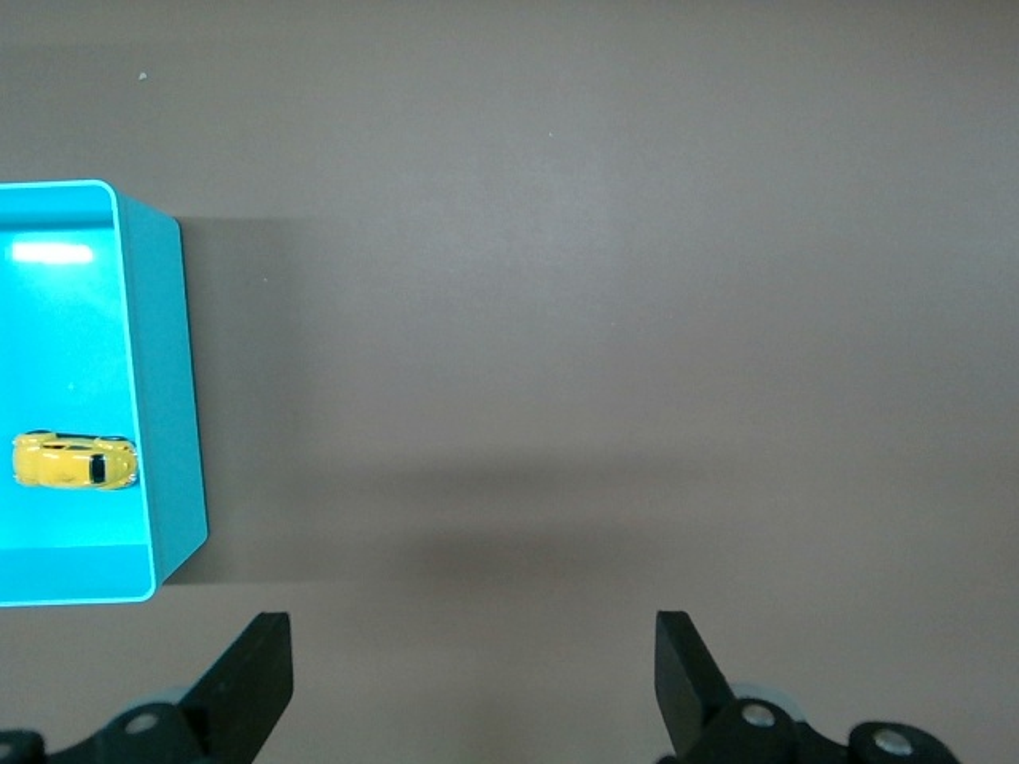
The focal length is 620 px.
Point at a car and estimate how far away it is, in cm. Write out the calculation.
Pixel: (75, 462)
Endpoints: (74, 487), (77, 436)
Span in the image = √((77 − 74)² + (487 − 436)²) = 51 px
True span ≈ 4.5 cm
Distance from the camera = focal length × true span ÷ span in the image = 620 × 4.5 ÷ 51 = 54.7 cm
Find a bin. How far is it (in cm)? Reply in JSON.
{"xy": [172, 398], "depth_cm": 51.8}
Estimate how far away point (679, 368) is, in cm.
55.4
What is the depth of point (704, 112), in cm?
52.7
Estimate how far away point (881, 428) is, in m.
0.559
